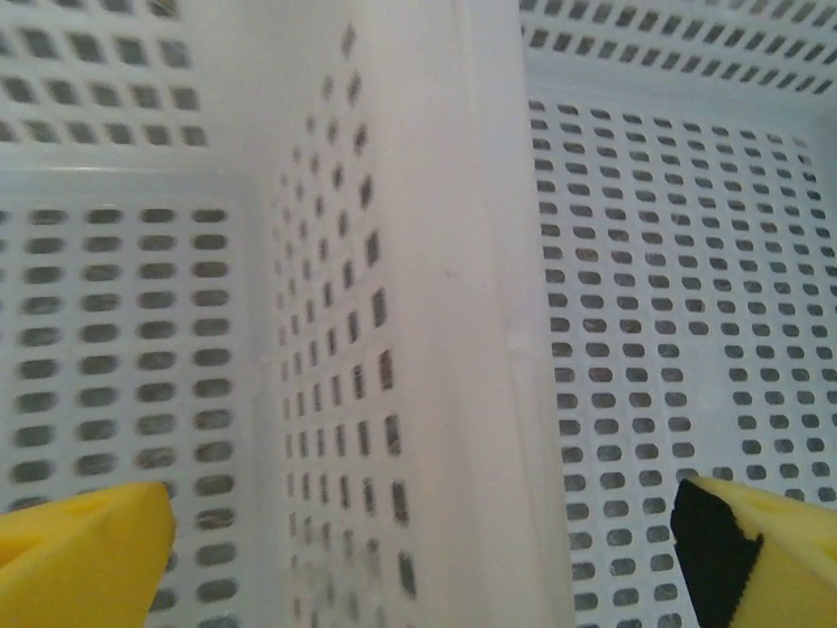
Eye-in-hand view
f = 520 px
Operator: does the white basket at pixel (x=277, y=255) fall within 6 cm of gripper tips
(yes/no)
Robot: no
